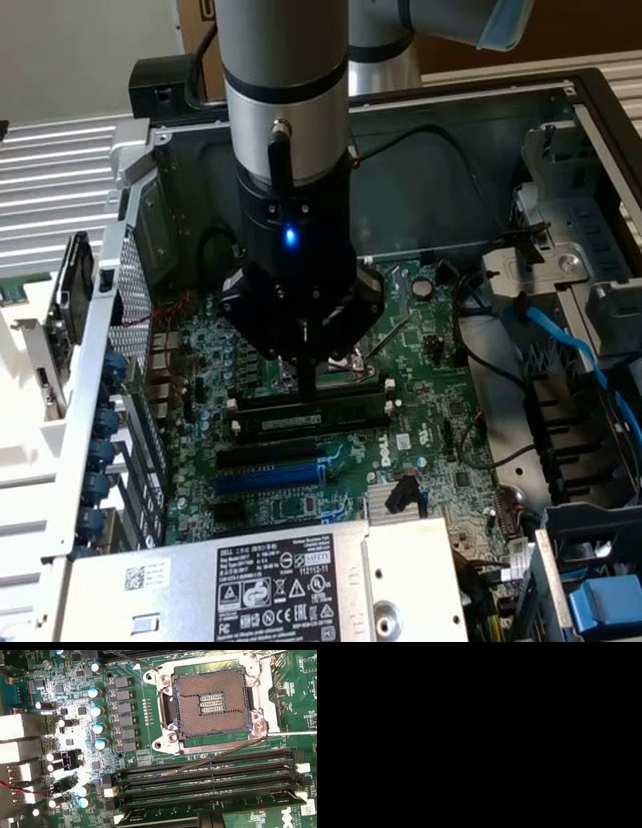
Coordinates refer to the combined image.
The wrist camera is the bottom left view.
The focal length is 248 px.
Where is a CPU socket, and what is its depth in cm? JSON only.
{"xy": [208, 702], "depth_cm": 20.1}
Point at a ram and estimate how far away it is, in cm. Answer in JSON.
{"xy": [249, 803], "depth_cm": 18.5}
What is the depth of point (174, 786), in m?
0.204
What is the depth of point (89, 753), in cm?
20.5
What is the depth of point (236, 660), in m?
0.199
